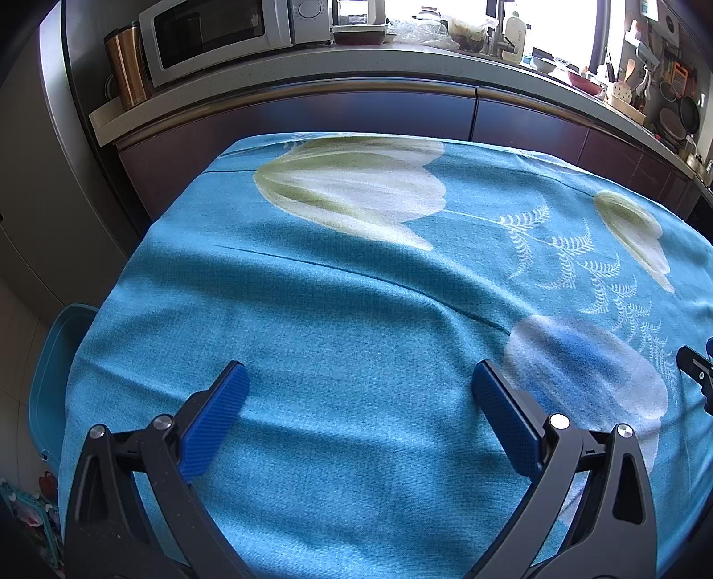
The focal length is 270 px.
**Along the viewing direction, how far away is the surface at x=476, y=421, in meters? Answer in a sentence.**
In camera coordinates, the surface at x=476, y=421 has a depth of 0.098 m.

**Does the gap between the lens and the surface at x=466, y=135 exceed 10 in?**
Yes

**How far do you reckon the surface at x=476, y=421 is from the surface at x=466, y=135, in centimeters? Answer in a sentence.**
The actual distance between the surface at x=476, y=421 and the surface at x=466, y=135 is close to 51.7 cm.

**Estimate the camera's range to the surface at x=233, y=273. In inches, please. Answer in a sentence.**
In this image, the depth of the surface at x=233, y=273 is roughly 5.5 in.

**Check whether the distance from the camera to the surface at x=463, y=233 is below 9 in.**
Yes

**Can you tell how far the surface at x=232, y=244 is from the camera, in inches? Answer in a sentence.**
The surface at x=232, y=244 has a depth from the camera of 6.1 in.

